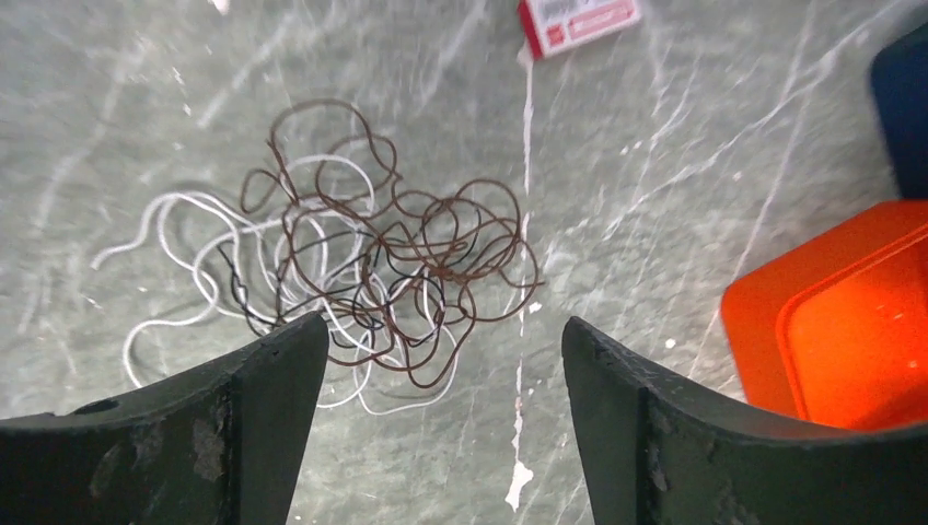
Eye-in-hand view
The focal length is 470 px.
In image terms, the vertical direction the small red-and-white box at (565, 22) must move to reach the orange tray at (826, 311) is down.
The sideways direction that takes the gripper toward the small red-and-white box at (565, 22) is right.
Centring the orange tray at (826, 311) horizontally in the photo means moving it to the left.
